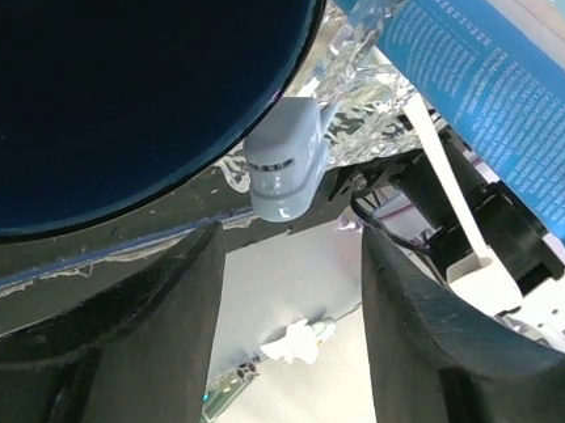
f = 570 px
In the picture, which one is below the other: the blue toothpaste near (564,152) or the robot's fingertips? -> The robot's fingertips.
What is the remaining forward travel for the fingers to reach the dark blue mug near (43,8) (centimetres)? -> 5 centimetres.
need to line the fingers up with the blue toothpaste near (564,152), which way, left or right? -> Right.
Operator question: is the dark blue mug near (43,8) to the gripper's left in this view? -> Yep.
